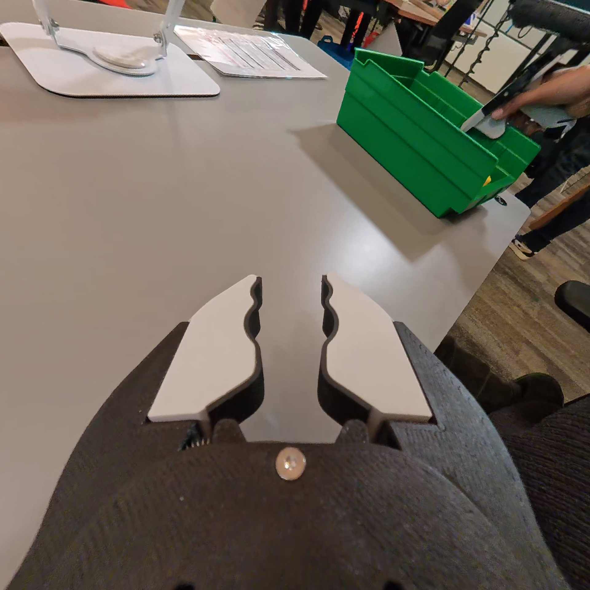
The bin at (415, 140) lies at roughly 37.7 centimeters from the camera.
Seen from the camera, of point (548, 352) and the printed sheet at (249, 54) the further one is point (548, 352).
The range from the camera to point (78, 313) is 17.1 centimeters.
Between point (380, 323) and the bare grey table at (159, 207), the one that comes first in depth is point (380, 323).
The image puts point (412, 295) at a depth of 28.4 centimeters.
